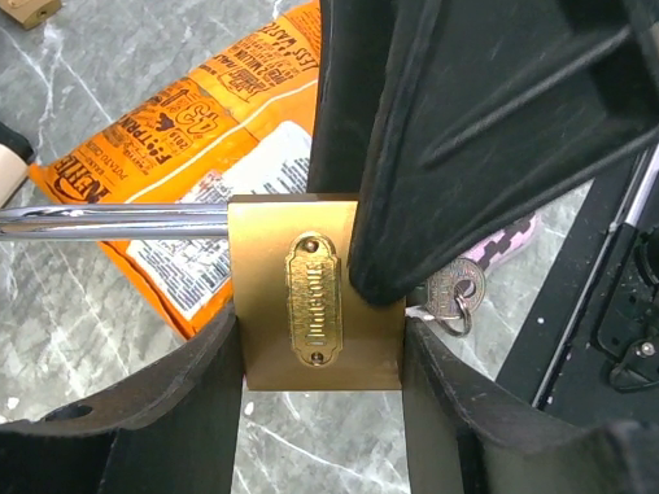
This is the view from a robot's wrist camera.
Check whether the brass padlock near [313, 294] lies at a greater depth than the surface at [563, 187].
yep
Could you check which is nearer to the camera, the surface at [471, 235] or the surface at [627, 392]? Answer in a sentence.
Of the surface at [471, 235] and the surface at [627, 392], the one in front from the camera's view is the surface at [471, 235].
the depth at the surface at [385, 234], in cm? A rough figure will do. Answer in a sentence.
From the look of it, the surface at [385, 234] is 11 centimetres from the camera.
